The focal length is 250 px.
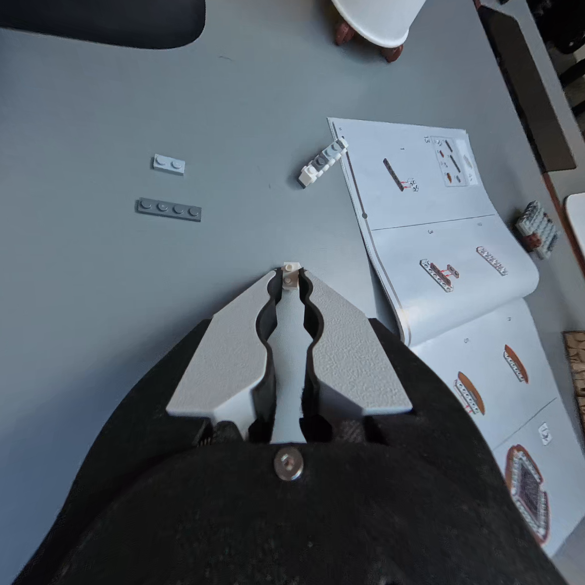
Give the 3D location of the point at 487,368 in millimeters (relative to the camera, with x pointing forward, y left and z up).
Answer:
(213, -169, -66)

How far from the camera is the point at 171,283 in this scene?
0.446 feet

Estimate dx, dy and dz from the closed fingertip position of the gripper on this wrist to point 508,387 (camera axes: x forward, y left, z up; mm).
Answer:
(65, -194, -98)

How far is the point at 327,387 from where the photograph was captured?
0.228ft

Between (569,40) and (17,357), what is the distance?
285.3cm

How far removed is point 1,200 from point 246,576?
173 mm

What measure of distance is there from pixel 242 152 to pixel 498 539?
0.196 meters

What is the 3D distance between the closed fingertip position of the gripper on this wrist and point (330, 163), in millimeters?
92

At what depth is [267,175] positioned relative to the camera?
17.0 cm

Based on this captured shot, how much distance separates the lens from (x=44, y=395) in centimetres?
10.9

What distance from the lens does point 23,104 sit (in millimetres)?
124

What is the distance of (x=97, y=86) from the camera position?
0.455ft

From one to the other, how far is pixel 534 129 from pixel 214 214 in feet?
1.500

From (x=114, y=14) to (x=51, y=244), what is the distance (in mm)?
133

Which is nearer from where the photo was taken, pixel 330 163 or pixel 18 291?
pixel 18 291

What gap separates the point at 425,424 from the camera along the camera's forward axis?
61mm

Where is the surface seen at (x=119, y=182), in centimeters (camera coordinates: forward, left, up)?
(13.5, 9.5, 6.0)

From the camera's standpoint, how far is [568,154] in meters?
0.362

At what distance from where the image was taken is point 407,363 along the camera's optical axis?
0.253ft

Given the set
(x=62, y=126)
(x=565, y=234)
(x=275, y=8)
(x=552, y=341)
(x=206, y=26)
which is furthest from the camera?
(x=565, y=234)

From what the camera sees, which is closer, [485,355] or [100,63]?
[100,63]

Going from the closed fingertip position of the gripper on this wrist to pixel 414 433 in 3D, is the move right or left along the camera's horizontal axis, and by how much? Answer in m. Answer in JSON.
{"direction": "right", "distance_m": 0.031}

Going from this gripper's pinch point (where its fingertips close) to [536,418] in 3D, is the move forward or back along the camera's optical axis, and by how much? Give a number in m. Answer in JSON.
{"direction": "forward", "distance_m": 0.071}

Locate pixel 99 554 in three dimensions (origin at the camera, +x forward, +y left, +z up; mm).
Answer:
(39, 31, -42)

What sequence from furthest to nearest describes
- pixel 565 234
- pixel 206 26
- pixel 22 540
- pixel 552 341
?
1. pixel 565 234
2. pixel 552 341
3. pixel 206 26
4. pixel 22 540

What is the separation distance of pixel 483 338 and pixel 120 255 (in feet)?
0.922
